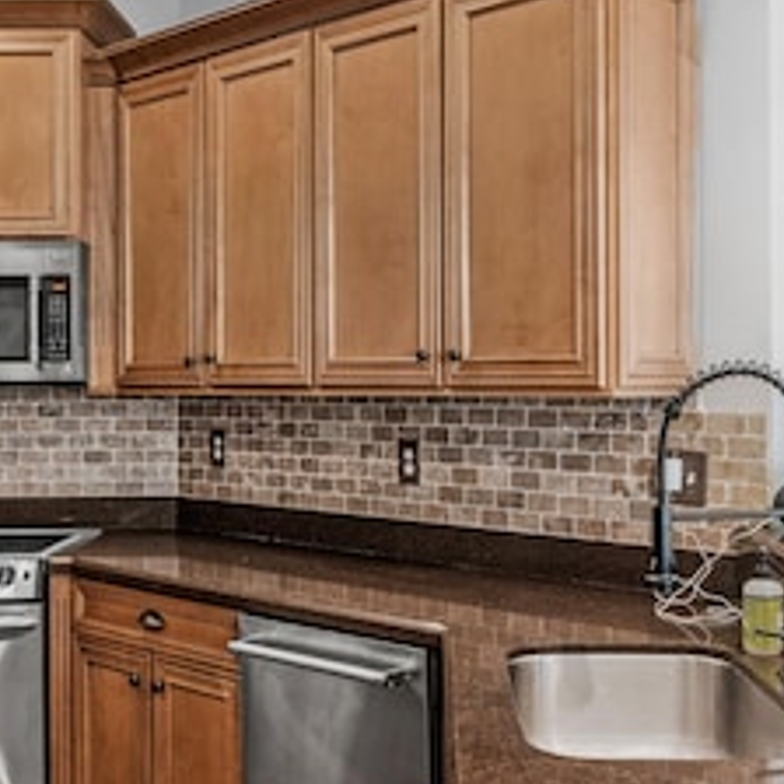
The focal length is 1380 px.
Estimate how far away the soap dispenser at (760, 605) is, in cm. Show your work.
Opposite edges: (762, 564), (762, 658)
Real span ≈ 16.4 cm
Apparent span = 658 − 564 = 94 px
Distance from the camera = focal length × real span / apparent span = 1380 × 16.4 / 94 = 240.8 cm
